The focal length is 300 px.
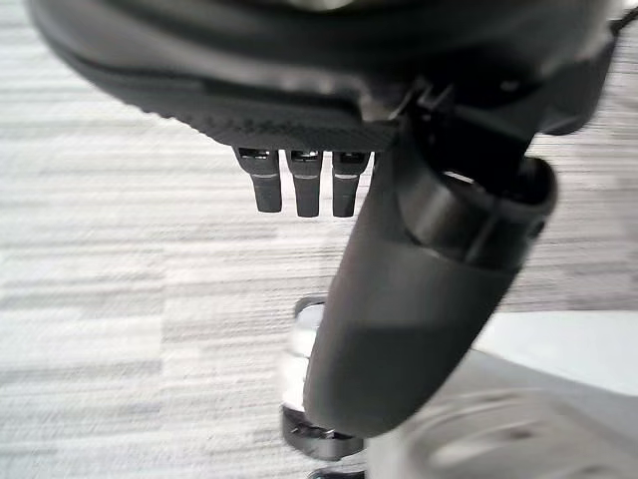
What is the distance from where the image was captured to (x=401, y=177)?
5.9 cm

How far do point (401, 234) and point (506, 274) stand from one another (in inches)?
0.89

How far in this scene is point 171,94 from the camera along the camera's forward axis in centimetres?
5.4

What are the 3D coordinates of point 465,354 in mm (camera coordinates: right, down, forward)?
(33, 26, 76)

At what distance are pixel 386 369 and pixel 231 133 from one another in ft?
0.226

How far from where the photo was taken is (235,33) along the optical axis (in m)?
0.044

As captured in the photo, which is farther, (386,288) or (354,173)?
(354,173)

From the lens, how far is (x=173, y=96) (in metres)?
0.054

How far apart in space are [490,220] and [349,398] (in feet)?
0.213

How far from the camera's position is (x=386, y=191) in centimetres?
6.3

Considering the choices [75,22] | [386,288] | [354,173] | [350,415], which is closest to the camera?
[75,22]

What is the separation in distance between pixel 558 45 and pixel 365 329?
6.5cm

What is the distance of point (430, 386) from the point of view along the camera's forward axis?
3.18 inches

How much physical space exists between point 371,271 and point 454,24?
46mm

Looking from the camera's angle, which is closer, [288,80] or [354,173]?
[288,80]

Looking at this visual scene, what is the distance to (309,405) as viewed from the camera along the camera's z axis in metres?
0.101

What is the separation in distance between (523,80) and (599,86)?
0.026 m

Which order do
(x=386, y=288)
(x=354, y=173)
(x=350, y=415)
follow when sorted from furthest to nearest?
(x=354, y=173), (x=350, y=415), (x=386, y=288)

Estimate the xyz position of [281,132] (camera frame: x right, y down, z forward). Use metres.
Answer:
(-0.011, -0.026, 0.066)

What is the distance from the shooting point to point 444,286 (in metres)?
0.062

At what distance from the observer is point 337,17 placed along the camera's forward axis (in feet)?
0.139

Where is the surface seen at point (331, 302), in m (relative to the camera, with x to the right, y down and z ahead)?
(-0.001, 0.014, 0.083)

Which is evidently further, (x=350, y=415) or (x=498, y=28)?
(x=350, y=415)
